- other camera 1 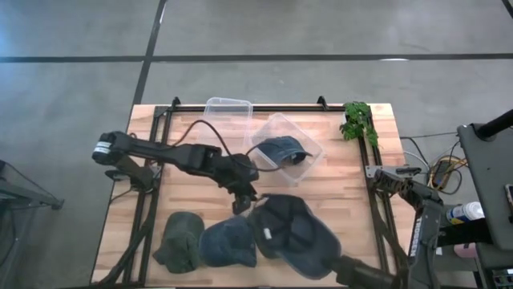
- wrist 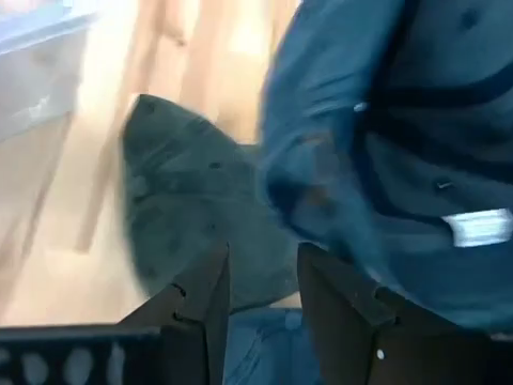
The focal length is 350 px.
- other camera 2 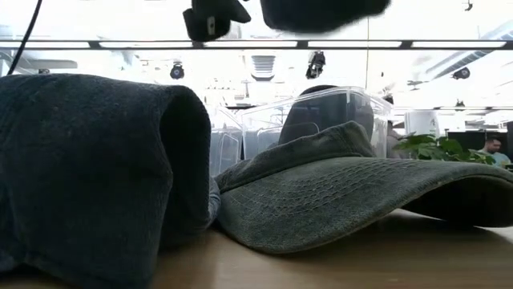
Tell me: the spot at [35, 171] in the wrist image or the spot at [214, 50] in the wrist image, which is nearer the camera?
The spot at [35, 171] in the wrist image
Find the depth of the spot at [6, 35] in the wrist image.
15.9 centimeters
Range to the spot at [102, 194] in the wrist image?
28.8 centimeters
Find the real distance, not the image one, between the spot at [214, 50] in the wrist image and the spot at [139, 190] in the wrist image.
18.8 centimeters
